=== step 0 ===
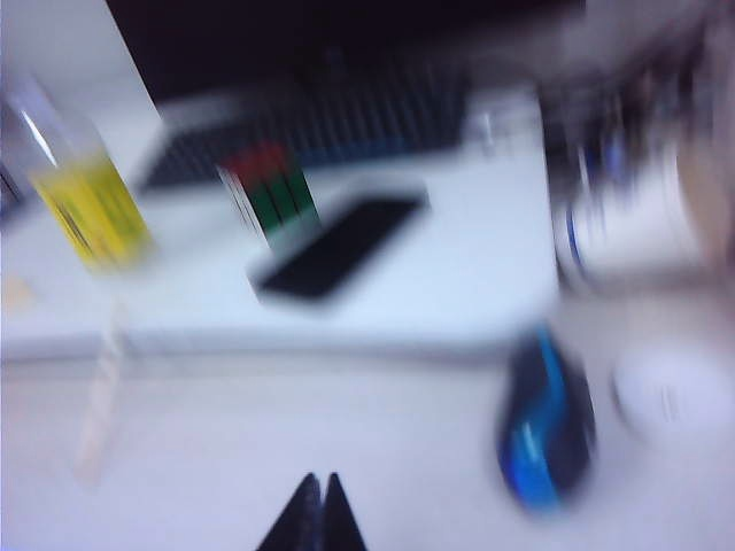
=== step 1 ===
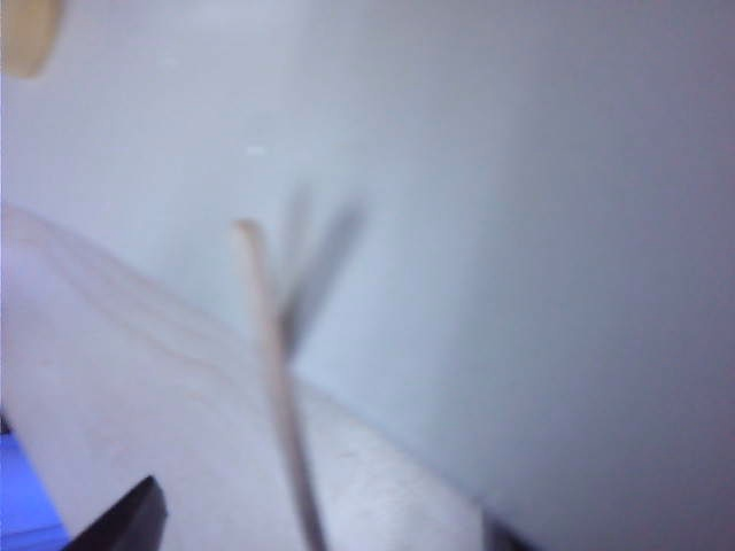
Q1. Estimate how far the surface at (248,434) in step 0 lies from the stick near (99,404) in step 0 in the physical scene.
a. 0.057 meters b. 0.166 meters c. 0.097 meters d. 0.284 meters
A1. b

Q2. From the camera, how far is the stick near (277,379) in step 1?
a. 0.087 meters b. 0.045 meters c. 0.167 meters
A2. c

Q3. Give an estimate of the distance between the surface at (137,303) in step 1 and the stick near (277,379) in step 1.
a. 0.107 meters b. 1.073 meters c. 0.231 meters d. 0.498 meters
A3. a

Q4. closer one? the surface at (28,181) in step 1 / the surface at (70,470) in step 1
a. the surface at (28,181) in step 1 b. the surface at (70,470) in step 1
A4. a

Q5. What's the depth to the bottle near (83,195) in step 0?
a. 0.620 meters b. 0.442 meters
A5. b

